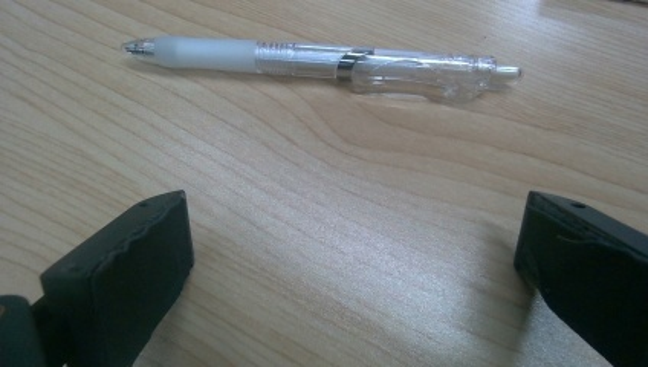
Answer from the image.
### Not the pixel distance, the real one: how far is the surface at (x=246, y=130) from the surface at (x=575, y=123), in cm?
Straight-line distance, the surface at (x=246, y=130) to the surface at (x=575, y=123): 12 centimeters.

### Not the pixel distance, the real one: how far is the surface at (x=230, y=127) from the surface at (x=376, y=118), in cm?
Straight-line distance, the surface at (x=230, y=127) to the surface at (x=376, y=118): 5 centimeters.

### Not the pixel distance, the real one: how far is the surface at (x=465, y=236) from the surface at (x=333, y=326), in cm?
Straight-line distance, the surface at (x=465, y=236) to the surface at (x=333, y=326): 5 centimeters.

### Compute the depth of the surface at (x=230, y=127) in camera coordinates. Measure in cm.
From the viewpoint of this photo, the surface at (x=230, y=127) is 12 centimeters away.

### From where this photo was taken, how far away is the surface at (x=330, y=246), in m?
Seen from the camera, the surface at (x=330, y=246) lies at a depth of 0.10 meters.

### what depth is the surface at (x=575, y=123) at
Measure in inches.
The surface at (x=575, y=123) lies at roughly 5 inches from the camera.

